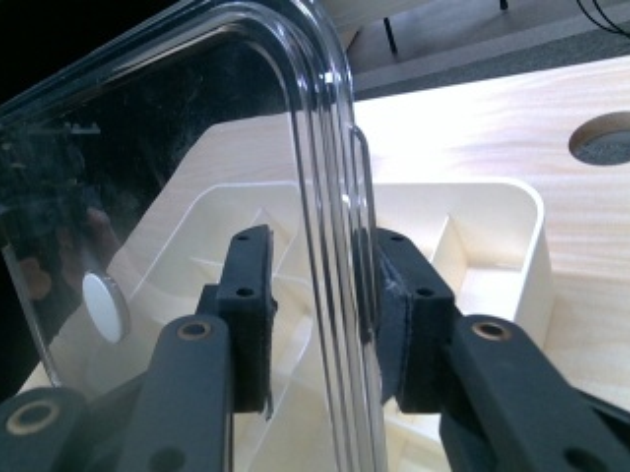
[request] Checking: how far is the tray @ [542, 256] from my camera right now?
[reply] 22.0 centimetres
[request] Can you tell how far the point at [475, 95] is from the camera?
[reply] 39.8 centimetres
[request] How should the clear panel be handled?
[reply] Grip its edge gently and avoid bending it.
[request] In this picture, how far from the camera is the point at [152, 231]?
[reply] 21.0 centimetres
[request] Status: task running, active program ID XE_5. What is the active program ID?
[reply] It is XE_5.
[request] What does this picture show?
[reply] A dark robotic gripper holds the edge of a clear plastic panel above a cream divided container on a light wooden table.
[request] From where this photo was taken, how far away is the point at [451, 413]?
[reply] 7.3 centimetres
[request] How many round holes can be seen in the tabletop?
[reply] There is one round hole in the tabletop.
